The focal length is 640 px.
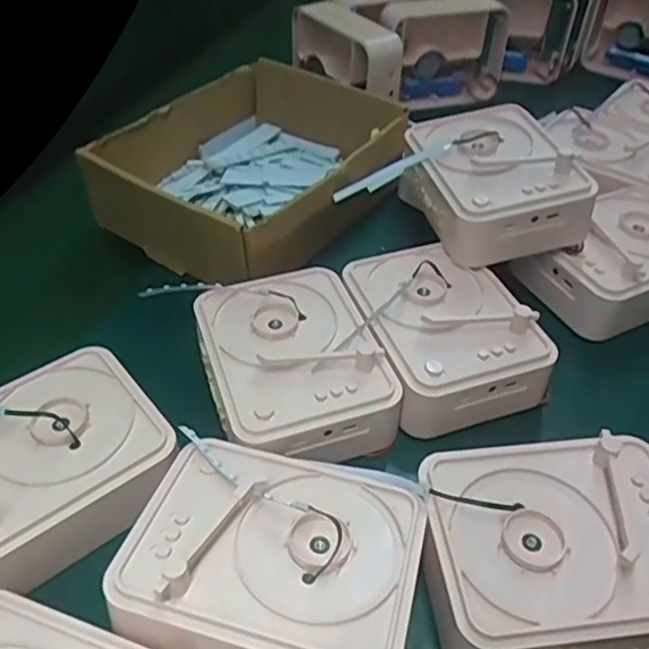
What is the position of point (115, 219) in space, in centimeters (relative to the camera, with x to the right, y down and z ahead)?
(-16.1, -8.1, 49.2)

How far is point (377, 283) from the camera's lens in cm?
41.3

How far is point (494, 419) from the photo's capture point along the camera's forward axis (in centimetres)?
38.9

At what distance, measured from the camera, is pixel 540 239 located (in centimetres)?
42.2

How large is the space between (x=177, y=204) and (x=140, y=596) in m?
0.26

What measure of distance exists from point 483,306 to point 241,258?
0.535ft

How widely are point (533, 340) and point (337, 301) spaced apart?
121 mm

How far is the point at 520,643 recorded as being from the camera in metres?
0.26

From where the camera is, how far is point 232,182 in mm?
549

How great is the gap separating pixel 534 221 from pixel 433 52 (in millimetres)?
310

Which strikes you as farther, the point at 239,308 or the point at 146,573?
the point at 239,308

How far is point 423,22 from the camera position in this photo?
2.024 feet

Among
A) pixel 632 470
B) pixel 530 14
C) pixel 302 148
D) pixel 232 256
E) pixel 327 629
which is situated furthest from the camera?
pixel 530 14

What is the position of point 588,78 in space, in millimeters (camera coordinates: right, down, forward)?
(305, -284, 741)

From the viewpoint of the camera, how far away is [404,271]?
42.1 cm

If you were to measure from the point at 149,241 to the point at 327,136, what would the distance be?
205mm

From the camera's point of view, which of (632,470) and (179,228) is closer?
(632,470)

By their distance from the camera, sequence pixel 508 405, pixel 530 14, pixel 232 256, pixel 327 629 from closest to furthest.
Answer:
pixel 327 629, pixel 508 405, pixel 232 256, pixel 530 14

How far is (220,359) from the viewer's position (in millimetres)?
368

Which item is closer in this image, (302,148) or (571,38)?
(302,148)

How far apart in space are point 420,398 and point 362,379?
34 mm

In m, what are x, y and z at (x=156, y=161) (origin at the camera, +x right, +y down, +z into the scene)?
(-0.142, -0.137, 0.538)

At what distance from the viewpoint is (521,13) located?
0.67 meters
